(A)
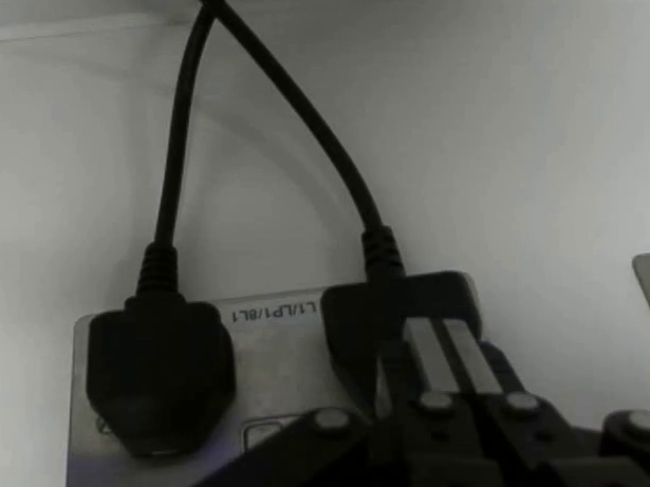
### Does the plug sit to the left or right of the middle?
left

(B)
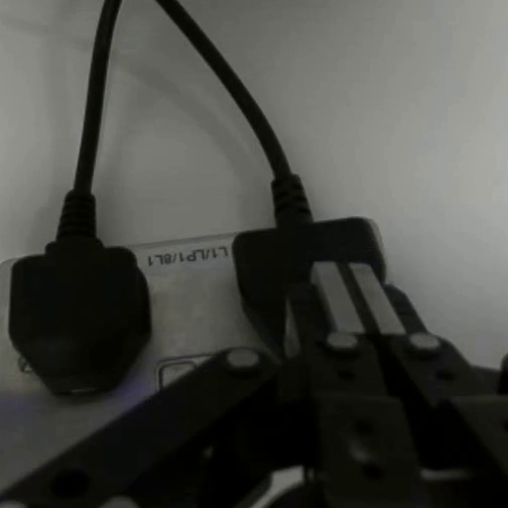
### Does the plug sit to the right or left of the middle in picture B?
left

